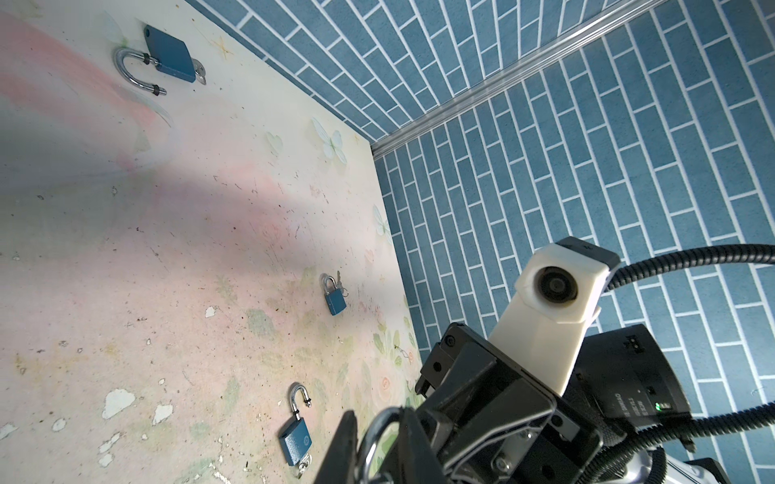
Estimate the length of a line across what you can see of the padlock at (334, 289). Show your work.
Physical span ≈ 6.3 cm
Endpoints: (330, 276), (341, 311)
Span in the image = sqrt((341 - 330)^2 + (311 - 276)^2) = 37 px
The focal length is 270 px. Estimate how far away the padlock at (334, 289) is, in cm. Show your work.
Depth = focal length * physical span / span in the image = 270 * 6.3 / 37 = 46.0 cm
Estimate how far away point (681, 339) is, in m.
0.555
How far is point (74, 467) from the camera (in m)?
0.193
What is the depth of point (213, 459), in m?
0.269
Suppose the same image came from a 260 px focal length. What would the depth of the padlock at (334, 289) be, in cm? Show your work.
Depth = focal length * physical span / span in the image = 260 * 6.3 / 37 = 44.3 cm
